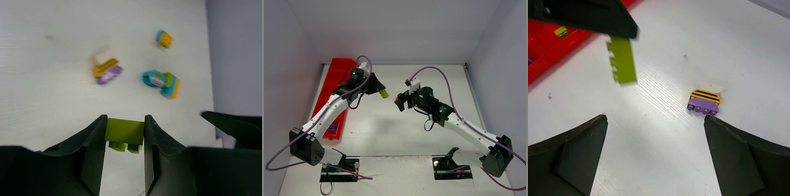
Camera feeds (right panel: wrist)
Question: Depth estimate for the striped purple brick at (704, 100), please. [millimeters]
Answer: 356 millimeters

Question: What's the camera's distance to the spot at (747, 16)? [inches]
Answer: 18.2 inches

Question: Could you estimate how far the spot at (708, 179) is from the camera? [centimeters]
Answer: 33.2 centimeters

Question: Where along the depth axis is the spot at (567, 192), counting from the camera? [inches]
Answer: 3.4 inches

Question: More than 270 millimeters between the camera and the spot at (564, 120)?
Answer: yes

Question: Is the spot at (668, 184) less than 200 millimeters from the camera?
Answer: no

